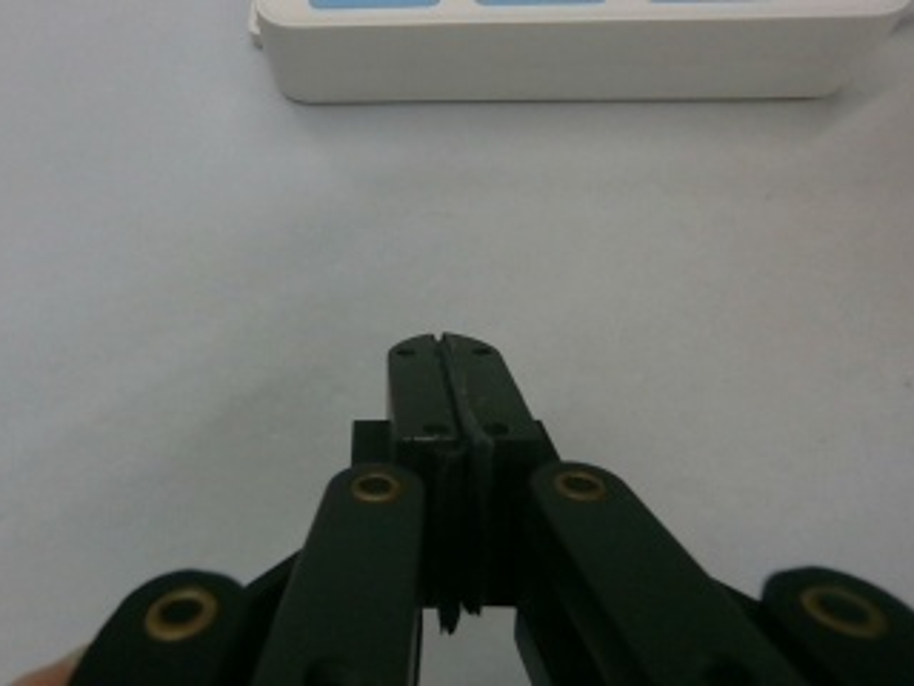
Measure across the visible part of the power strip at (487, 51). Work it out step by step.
Actual span ≈ 16.1 cm
Opposite edges: (267, 51), (875, 51)
Span in pixels = 875 - 267 = 608 px
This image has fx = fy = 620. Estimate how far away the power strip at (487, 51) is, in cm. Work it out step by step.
Distance = focal length × actual span / span in pixels = 620 × 16.1 / 608 = 16.4 cm
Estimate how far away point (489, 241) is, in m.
0.165
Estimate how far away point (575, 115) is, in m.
0.181
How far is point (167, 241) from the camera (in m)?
0.169
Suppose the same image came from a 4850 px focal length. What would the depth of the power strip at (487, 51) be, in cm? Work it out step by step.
Distance = focal length × actual span / span in pixels = 4850 × 16.1 / 608 = 128.4 cm
